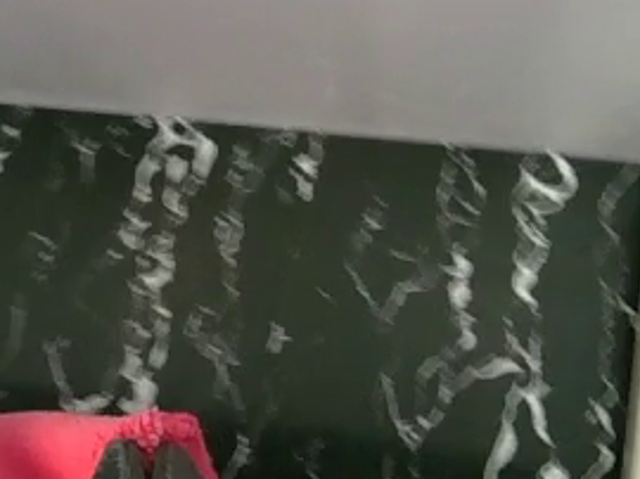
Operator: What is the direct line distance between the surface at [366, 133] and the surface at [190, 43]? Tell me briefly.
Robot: Roughly 120 millimetres in a straight line.
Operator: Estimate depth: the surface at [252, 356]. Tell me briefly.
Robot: 516 millimetres, roughly.
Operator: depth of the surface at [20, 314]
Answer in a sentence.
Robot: It's 539 millimetres away.
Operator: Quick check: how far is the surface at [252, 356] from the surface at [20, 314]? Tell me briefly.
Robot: Close to 145 millimetres.
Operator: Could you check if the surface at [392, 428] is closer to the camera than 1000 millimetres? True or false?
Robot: True.
